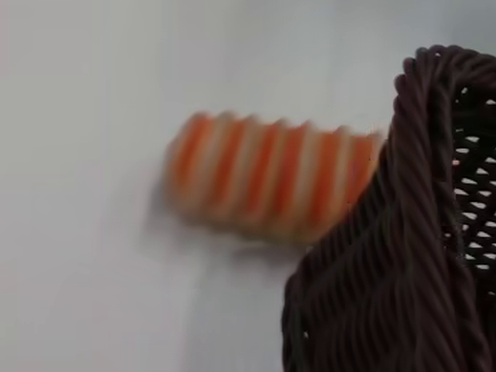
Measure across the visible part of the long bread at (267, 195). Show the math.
Actual size ≈ 6.8 cm
Edge pixels: (262, 238), (277, 120)
Size in pixels = √((277 - 262)² + (238 - 120)²) = 119 px
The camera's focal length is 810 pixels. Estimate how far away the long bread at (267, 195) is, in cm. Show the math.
Distance = focal length · actual size / size in pixels = 810 · 6.8 / 119 = 46.3 cm
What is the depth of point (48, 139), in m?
0.481
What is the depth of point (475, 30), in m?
0.573
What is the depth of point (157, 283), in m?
0.431
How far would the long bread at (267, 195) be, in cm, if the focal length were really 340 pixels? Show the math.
Distance = focal length · actual size / size in pixels = 340 · 6.8 / 119 = 19.4 cm
